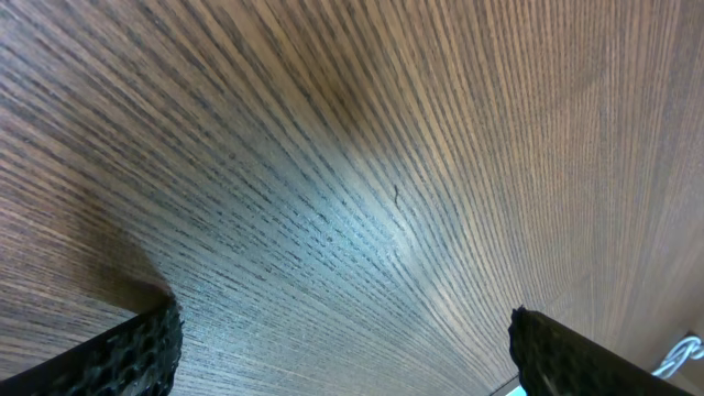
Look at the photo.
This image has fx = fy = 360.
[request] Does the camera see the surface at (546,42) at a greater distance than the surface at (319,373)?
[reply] No
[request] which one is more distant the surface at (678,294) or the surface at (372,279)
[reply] The surface at (678,294)
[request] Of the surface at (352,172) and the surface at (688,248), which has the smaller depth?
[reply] The surface at (352,172)
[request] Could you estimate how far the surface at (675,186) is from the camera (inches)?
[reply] 8.8 inches
